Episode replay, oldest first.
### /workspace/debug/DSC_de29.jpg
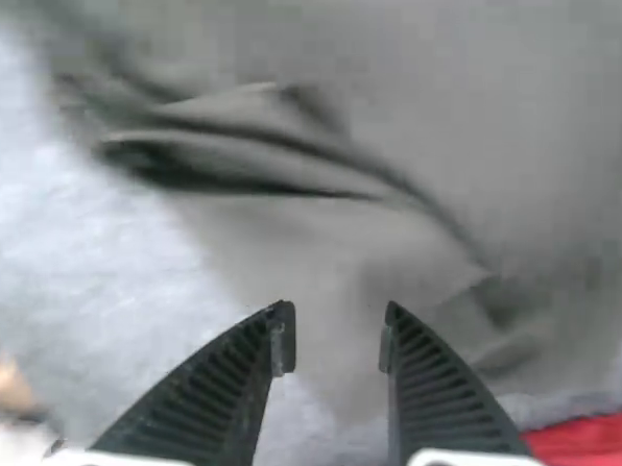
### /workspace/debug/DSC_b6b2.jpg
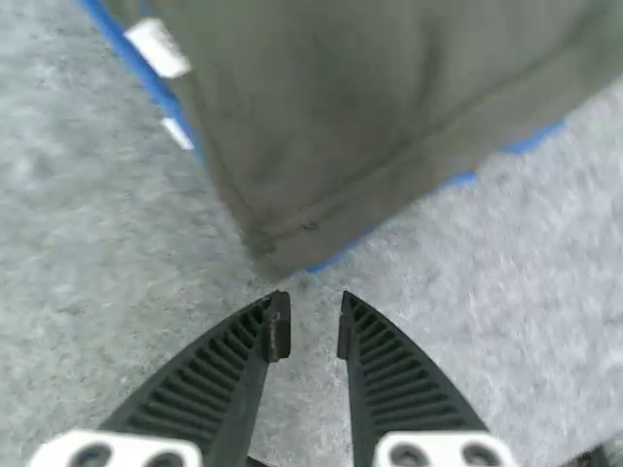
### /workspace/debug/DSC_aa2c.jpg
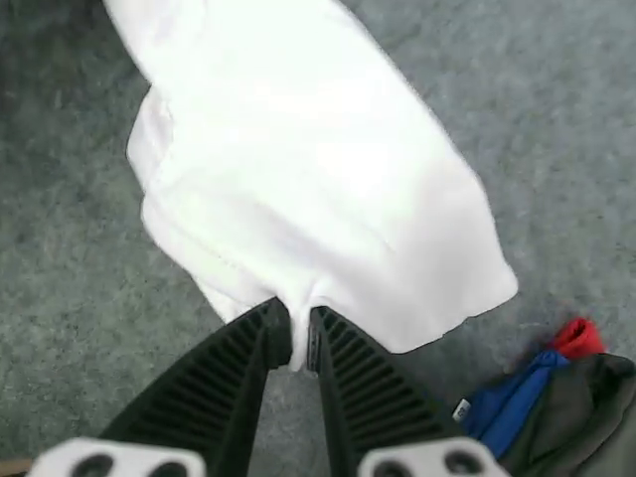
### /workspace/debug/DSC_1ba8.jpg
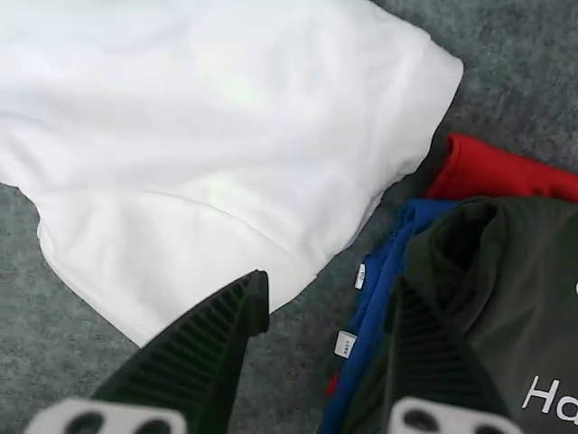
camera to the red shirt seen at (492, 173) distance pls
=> 7.6 inches.
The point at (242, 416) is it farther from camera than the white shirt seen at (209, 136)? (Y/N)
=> Y
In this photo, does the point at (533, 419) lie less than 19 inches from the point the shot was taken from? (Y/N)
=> Y
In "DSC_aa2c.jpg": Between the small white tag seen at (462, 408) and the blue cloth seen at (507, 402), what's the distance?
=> Just about 1.2 inches.
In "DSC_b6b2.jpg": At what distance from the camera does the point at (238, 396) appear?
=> Estimated at 3.7 inches.
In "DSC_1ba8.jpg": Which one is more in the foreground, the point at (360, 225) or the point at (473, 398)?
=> The point at (473, 398) is in front.
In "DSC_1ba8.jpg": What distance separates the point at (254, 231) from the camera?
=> 8.5 inches or so.
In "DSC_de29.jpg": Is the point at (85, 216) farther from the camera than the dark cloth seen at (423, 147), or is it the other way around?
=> The point at (85, 216), it's more distant.
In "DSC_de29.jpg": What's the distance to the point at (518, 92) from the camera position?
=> About 5.3 inches from the camera.
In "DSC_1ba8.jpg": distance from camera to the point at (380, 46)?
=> Looks like 6.9 inches.
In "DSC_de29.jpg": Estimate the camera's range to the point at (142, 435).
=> About 3.2 inches.
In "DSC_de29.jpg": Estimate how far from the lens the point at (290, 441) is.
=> The point at (290, 441) sits about 8.3 inches away.
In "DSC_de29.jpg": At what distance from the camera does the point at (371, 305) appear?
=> I'd say 6.8 inches.
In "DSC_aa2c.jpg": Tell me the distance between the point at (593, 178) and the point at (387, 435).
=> Best guess: 9.6 inches.
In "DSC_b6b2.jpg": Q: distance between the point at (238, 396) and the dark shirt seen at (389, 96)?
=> Straight line: 4.3 inches.
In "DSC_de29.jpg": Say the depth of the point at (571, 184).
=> The depth is 5.7 inches.
